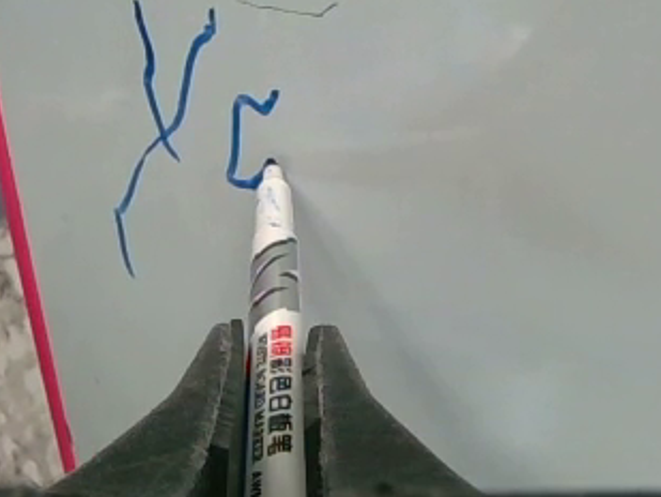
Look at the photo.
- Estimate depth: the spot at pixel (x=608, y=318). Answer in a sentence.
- From the lens, the spot at pixel (x=608, y=318) is about 18.4 cm away.
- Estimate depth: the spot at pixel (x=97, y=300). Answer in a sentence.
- From the lens, the spot at pixel (x=97, y=300) is about 25.1 cm away.
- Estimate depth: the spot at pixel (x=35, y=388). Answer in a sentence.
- From the lens, the spot at pixel (x=35, y=388) is about 41.3 cm away.
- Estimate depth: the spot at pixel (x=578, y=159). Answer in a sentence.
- From the lens, the spot at pixel (x=578, y=159) is about 17.2 cm away.
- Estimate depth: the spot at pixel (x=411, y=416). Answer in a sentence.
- From the lens, the spot at pixel (x=411, y=416) is about 21.8 cm away.
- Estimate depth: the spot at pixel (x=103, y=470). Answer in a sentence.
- From the lens, the spot at pixel (x=103, y=470) is about 8.6 cm away.
